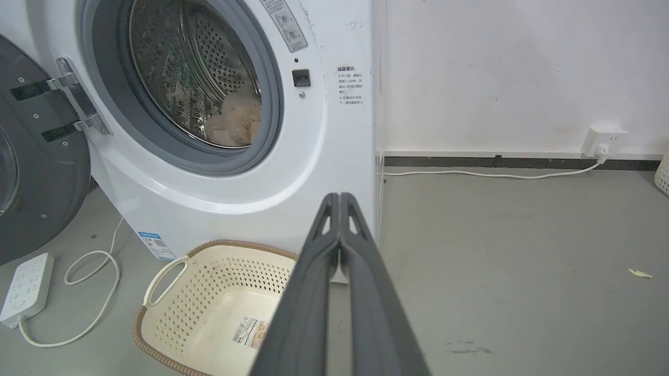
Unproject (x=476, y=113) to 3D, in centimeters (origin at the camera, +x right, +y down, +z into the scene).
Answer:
(44.2, -28.5, 78.9)

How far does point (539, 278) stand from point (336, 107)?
63.2 cm

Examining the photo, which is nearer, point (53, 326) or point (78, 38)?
point (78, 38)

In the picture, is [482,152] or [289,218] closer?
[289,218]

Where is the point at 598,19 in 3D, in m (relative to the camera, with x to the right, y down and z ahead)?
(0.658, -0.461, 0.592)

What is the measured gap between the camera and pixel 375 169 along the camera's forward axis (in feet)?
1.329

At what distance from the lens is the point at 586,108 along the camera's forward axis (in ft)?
2.339

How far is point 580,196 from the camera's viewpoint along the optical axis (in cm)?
77.0

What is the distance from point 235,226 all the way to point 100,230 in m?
0.753

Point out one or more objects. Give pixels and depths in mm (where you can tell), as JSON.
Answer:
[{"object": "wall socket", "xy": [604, 140], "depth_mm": 754}, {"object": "white power strip", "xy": [26, 286]}]

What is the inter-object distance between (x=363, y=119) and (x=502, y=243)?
57.7 cm

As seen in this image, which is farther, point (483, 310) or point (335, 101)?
point (483, 310)

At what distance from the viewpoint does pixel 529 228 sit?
0.711 m

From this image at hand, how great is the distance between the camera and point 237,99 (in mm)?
677

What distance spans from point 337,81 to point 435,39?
0.547 metres

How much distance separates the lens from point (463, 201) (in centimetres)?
82.2

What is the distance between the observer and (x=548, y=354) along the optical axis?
0.485 meters

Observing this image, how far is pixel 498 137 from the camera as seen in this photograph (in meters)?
0.815
